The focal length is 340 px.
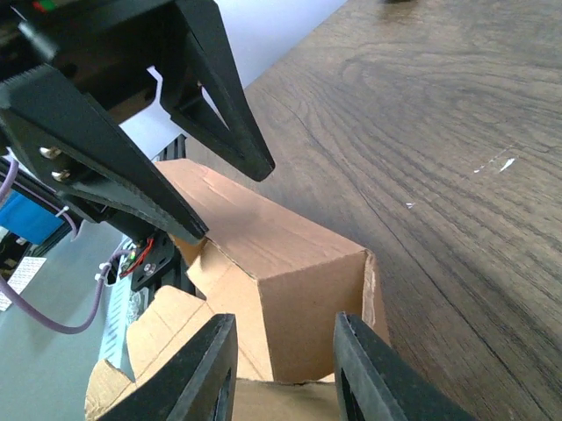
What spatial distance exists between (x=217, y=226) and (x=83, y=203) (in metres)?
0.292

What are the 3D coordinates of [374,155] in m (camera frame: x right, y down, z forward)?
(0.083, -0.048, 0.298)

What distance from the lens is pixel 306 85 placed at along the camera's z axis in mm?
479

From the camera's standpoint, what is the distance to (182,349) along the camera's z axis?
0.230 feet

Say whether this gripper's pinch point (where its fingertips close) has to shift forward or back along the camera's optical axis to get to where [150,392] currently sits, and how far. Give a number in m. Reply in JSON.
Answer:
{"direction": "back", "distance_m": 0.040}

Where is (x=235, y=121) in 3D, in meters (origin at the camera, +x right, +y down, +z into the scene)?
(-0.019, -0.039, 0.149)

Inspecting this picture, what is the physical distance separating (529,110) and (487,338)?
0.162 metres

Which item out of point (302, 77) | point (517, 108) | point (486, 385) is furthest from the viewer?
point (302, 77)

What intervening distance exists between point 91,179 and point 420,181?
21.1 centimetres

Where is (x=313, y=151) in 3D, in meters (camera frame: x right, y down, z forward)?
(0.036, -0.063, 0.363)

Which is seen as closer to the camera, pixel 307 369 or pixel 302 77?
pixel 307 369

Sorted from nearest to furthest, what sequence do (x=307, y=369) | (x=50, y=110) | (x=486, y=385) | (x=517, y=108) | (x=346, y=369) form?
(x=346, y=369), (x=50, y=110), (x=307, y=369), (x=486, y=385), (x=517, y=108)

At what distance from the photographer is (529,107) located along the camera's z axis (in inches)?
9.11

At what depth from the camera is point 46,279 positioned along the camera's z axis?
0.658 m

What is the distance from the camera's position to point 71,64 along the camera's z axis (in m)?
0.118

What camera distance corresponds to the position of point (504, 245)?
186 millimetres

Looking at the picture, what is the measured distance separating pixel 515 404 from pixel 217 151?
0.578 feet

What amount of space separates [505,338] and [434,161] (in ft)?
0.443

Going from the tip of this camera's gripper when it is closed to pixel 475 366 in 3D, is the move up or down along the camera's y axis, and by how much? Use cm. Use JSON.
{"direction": "down", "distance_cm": 3.9}

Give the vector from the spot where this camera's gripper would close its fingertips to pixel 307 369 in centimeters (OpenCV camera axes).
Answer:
(0.9, 2.5, 3.2)

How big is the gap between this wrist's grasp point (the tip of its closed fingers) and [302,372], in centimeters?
4.1

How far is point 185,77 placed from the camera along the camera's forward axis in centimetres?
15.9

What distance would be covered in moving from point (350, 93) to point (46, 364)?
1.644 feet

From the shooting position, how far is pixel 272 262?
0.406 ft

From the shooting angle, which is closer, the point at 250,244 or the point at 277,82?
the point at 250,244

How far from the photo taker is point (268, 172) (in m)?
0.160

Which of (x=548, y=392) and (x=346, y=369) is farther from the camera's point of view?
(x=548, y=392)
